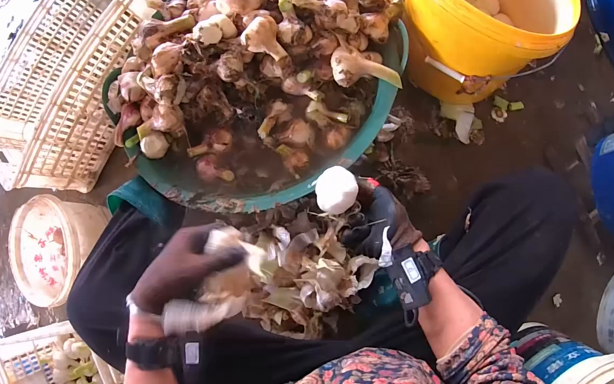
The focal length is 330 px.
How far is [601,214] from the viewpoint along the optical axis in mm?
483

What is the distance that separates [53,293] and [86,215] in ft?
0.79

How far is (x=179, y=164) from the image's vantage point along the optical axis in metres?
0.62

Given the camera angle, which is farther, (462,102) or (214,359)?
(462,102)

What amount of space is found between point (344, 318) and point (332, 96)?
460 millimetres

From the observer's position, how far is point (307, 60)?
54.7 centimetres

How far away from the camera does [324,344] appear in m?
0.41

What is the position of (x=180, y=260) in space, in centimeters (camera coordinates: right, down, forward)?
(-13.4, 7.0, 32.9)

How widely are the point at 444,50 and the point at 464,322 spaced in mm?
430

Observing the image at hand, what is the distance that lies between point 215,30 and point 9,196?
3.931ft

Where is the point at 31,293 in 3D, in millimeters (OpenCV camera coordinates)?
(-658, 218, 561)

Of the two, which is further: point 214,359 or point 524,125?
point 524,125

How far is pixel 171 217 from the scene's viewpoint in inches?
22.50

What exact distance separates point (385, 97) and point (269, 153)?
23.0 centimetres

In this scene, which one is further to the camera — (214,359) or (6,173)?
(6,173)

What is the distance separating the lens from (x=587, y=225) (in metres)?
0.59

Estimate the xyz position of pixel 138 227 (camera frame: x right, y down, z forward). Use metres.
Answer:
(-0.270, 0.051, 0.484)

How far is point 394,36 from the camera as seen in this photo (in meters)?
0.56

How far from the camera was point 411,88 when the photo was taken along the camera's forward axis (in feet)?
2.40

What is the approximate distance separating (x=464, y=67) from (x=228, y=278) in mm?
511

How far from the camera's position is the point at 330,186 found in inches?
16.11
